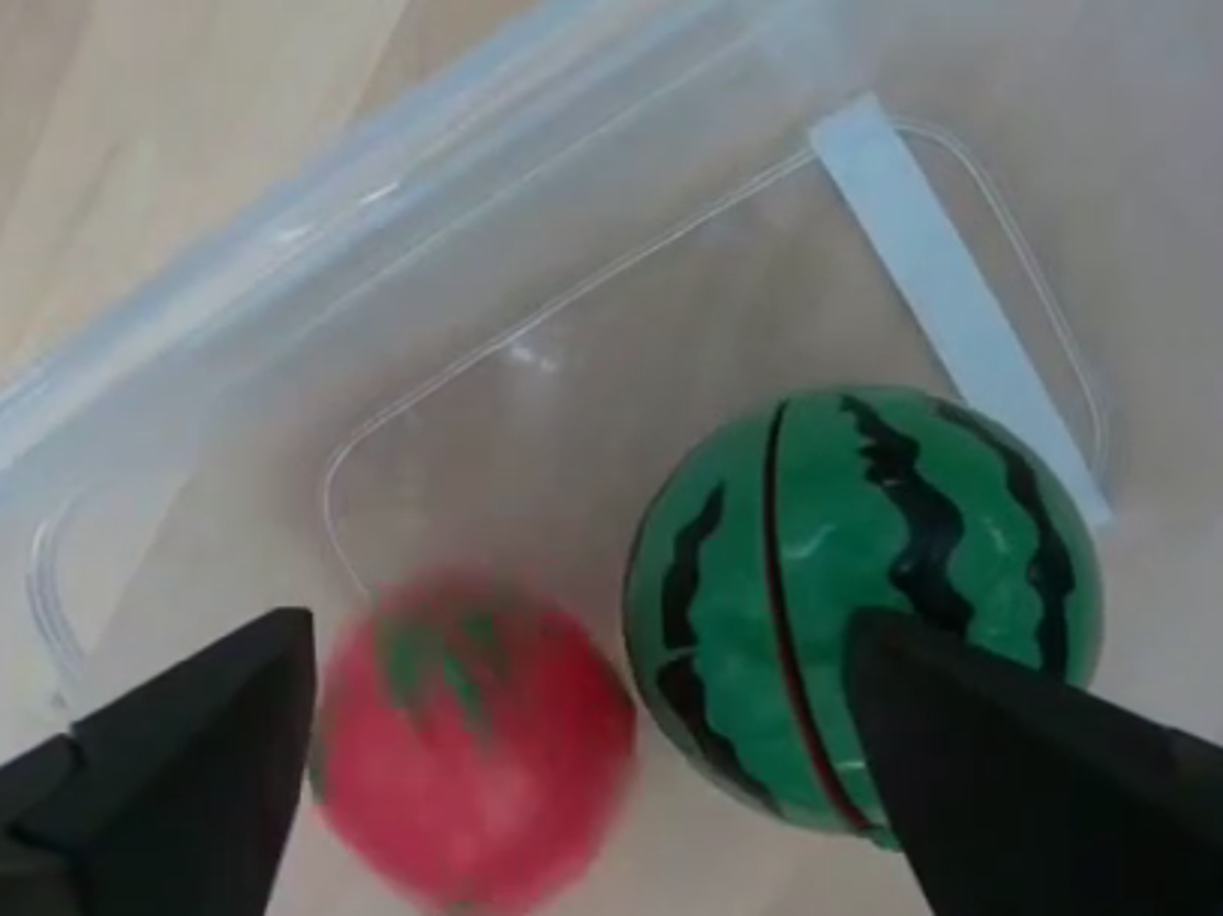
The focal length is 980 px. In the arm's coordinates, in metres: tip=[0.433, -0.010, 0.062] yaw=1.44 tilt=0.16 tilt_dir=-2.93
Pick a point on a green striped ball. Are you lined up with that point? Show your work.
Green striped ball: pixel (866, 602)
Going straight down, the gripper lands at: (580, 526)
Error right in the picture ≈ 0.031 m
Error up in the picture ≈ 0.006 m, after correcting for the viewing angle (in raw pixels, the point is below the landing spot)
Picture right, in the arm's axes = (cos(yaw), sin(yaw)) = (cos(1.44), sin(1.44)) = (0.130, 0.991)
Picture up, in the arm's axes = (-sin(yaw), cos(yaw)) = (-0.991, 0.130)
Move = error right * picture right + error up * picture up = 0.031 * (0.130, 0.991) + 0.006 * (-0.991, 0.130) = (-0.002, 0.032) m
Goal = tip + move = (0.433, -0.010) + (-0.002, 0.032) = (0.431, 0.022) m
Distance to move = sqrt((-0.002)^2 + 0.032^2) = 0.032 m
Lined up (within 0.02 m)? 0.032 >= 0.02, so no
